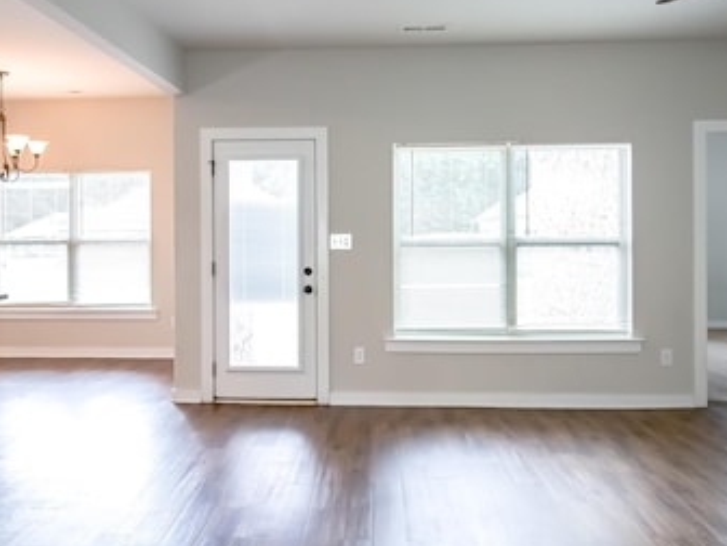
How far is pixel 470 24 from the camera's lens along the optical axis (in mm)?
4538

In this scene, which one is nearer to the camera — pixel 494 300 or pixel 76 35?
pixel 76 35

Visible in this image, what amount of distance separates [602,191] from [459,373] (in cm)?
180

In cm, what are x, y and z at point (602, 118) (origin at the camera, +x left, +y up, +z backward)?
(-182, 118, -507)

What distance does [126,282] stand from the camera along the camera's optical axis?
23.1 ft

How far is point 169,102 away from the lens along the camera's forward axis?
22.6 ft

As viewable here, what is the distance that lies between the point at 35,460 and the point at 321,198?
2.62 metres

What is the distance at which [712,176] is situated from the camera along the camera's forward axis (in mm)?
9338

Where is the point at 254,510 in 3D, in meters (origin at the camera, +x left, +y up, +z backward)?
(0.53, -1.13, -3.19)

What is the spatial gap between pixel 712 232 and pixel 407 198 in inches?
240

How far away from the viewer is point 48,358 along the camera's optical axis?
692 centimetres

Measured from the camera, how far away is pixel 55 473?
3679 millimetres

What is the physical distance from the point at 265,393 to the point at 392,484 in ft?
6.31

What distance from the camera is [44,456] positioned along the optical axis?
156 inches

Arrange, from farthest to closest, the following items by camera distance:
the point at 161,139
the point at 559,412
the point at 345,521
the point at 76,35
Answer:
the point at 161,139 → the point at 559,412 → the point at 76,35 → the point at 345,521

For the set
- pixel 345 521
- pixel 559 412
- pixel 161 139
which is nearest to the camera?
pixel 345 521

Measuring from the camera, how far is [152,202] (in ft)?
22.8

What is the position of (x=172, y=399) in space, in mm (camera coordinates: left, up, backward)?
(1534, -1006, -5253)

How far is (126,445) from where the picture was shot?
13.7ft

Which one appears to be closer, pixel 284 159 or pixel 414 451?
pixel 414 451

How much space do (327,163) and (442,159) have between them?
90cm

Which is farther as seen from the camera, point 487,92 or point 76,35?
point 487,92

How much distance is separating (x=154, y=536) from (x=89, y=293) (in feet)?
15.4
